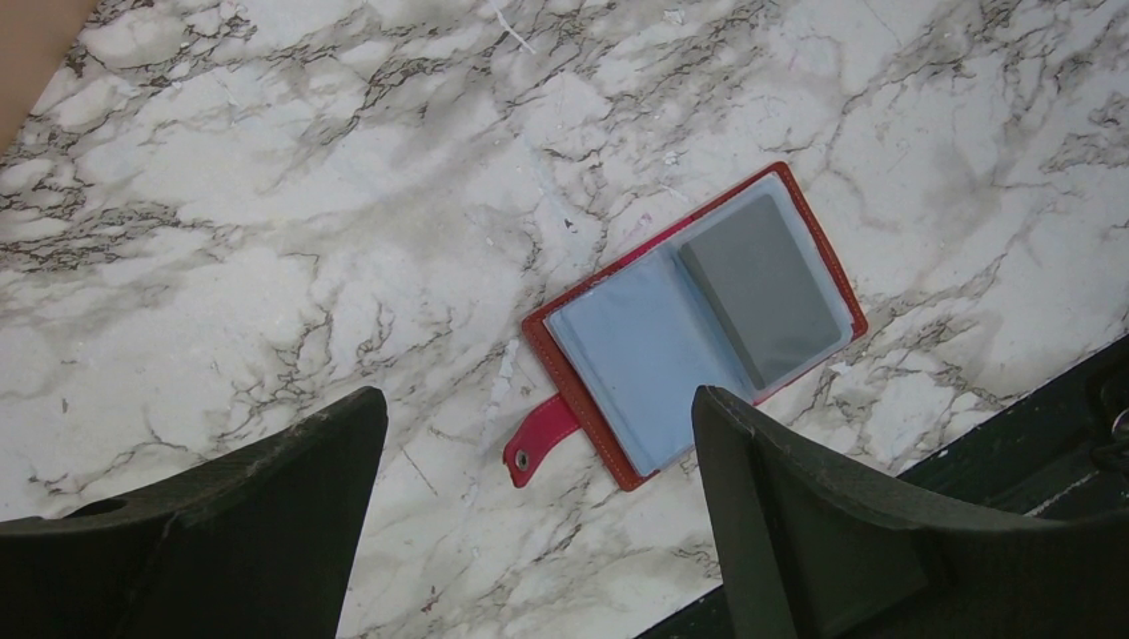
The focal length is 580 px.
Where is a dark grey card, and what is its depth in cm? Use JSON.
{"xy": [742, 258], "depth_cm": 28.5}
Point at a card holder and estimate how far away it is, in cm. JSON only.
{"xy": [723, 306], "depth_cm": 28.6}
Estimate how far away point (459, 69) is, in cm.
26.8
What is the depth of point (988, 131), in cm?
31.3
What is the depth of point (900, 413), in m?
0.319
